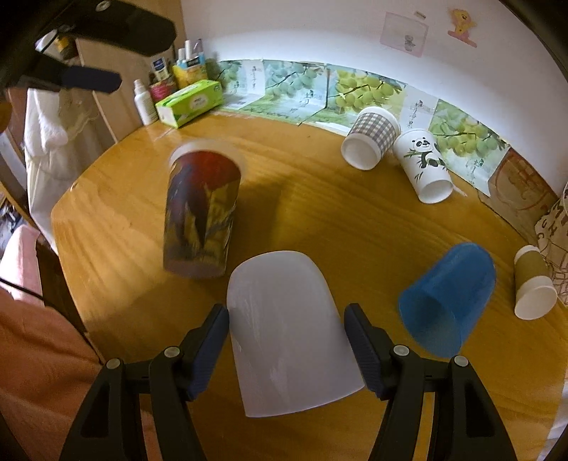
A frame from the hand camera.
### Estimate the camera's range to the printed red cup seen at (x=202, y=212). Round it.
0.16 meters

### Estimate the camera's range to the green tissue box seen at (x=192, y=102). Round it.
0.34 meters

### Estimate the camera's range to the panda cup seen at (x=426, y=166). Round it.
0.21 meters

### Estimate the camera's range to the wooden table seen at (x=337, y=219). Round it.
0.23 meters

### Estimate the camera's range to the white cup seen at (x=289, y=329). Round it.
0.10 meters

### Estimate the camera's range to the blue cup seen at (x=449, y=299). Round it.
0.12 meters

